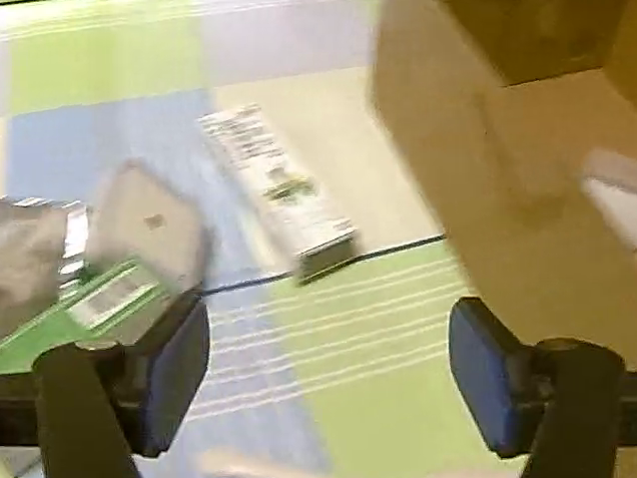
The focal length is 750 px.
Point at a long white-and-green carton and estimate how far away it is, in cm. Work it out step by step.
Location: (281, 194)
Endpoints: (248, 208), (306, 170)
Size in the image = √((306 - 248)² + (208 - 170)²) = 69 px
Physical size ≈ 4.0 cm
Distance = focal length · physical size / size in the image = 750 · 4.0 / 69 = 43.5 cm
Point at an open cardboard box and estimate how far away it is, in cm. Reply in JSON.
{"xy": [433, 93], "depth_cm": 41.9}
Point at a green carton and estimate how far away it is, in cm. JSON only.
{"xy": [91, 306], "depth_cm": 31.2}
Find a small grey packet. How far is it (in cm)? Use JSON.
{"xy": [151, 229], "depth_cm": 36.5}
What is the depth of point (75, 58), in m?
0.53
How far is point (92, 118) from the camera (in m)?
0.48
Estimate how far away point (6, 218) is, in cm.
35.1
